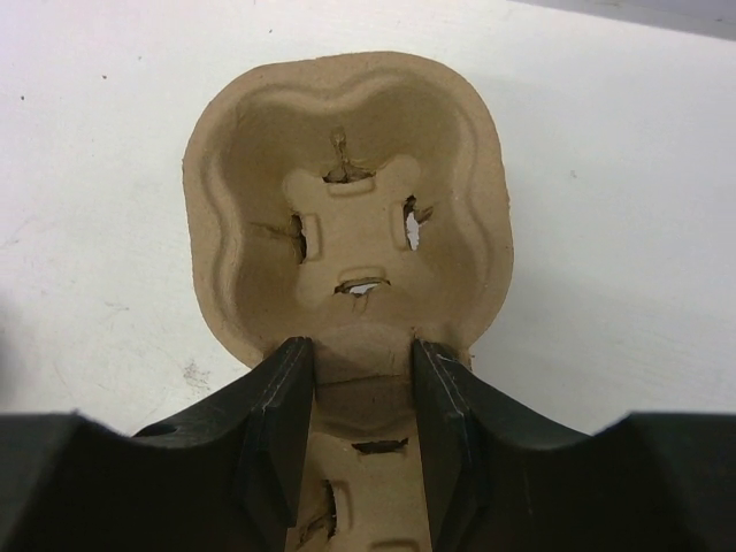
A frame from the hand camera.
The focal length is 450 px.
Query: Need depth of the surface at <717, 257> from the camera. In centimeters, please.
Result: roughly 23.5 centimeters
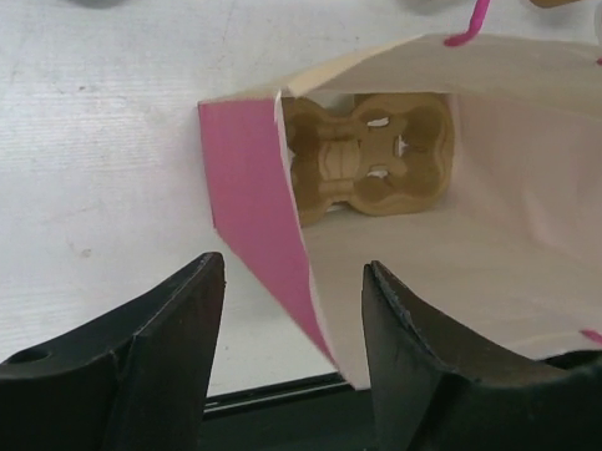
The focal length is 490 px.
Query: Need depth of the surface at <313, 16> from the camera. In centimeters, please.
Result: roughly 43.8 centimeters
